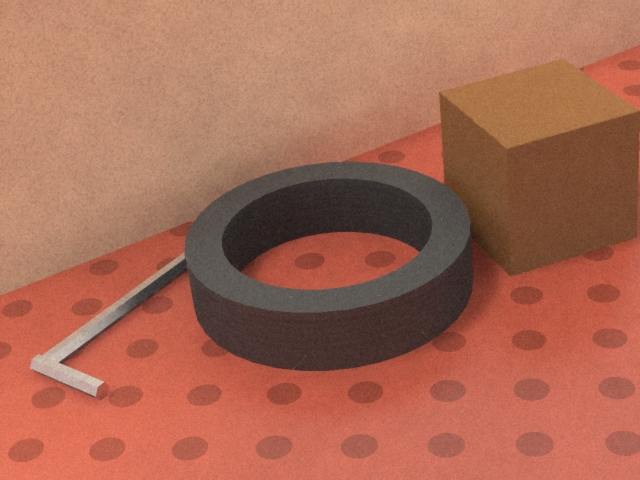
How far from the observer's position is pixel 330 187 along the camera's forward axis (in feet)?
1.715

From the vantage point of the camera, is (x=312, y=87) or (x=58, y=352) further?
(x=312, y=87)

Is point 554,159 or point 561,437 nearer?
point 561,437

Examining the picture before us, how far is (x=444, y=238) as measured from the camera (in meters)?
0.476

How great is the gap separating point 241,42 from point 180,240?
0.082m

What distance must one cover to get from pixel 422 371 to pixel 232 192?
114mm

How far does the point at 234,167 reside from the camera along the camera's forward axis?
1.815ft

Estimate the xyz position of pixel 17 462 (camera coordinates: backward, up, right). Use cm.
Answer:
(-43.2, -7.1, -9.6)

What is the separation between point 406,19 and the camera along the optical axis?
57.1 centimetres

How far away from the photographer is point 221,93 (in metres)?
0.535

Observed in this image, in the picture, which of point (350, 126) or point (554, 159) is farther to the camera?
point (350, 126)

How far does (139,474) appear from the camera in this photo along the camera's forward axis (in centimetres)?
42.2

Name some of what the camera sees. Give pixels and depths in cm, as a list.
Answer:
- block [542,164]: 47.6 cm

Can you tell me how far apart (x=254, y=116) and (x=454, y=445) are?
0.185 metres

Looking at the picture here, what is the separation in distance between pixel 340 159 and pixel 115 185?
10.5 cm

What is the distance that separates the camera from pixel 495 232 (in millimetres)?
496

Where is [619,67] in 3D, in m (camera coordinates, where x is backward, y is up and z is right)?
(-0.635, 0.081, 0.140)

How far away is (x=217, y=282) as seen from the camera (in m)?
0.466
